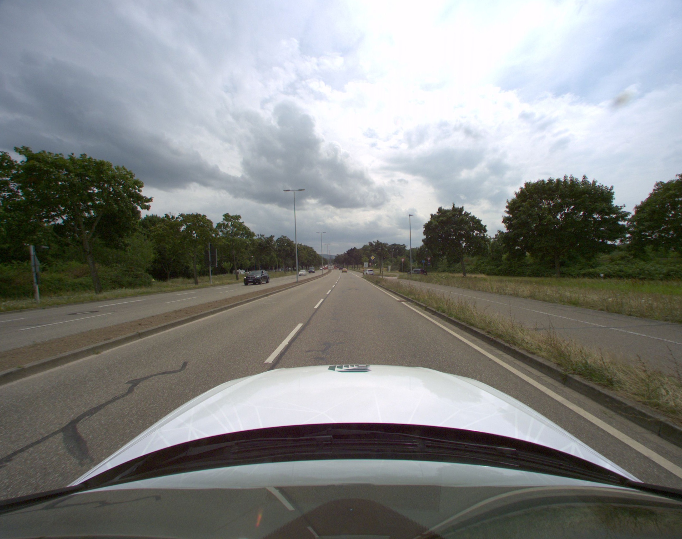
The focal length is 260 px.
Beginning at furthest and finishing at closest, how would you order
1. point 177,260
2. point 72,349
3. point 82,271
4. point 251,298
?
1. point 177,260
2. point 82,271
3. point 251,298
4. point 72,349

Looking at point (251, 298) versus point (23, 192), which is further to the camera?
point (23, 192)

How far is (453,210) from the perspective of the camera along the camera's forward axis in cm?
3904

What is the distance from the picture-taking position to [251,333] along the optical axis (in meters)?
6.14

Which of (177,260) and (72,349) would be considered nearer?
(72,349)

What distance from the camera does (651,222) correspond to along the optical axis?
24.3 meters

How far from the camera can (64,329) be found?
7.35 meters

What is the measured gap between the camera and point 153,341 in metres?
5.59

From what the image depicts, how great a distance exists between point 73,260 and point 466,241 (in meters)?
52.8

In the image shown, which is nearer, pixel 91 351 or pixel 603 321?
pixel 91 351

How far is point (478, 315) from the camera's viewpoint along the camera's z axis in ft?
19.2

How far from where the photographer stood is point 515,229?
3059 centimetres

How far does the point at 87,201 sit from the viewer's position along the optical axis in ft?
66.9

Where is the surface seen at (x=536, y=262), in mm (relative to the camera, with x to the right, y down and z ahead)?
(46379, -1232, 62121)

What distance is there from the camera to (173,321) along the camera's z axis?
22.7 feet

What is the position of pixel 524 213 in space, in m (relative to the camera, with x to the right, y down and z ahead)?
(20.76, -6.24, 29.59)

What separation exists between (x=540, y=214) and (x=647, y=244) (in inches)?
367

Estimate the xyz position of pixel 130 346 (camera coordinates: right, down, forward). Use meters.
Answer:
(-4.40, 1.58, 5.21)

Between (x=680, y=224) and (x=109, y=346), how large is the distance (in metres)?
38.7

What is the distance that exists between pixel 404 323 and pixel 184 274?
70482mm

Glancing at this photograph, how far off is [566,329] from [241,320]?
8201 millimetres

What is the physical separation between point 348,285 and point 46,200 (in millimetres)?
21289

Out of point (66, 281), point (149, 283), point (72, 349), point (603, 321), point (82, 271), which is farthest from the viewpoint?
point (149, 283)
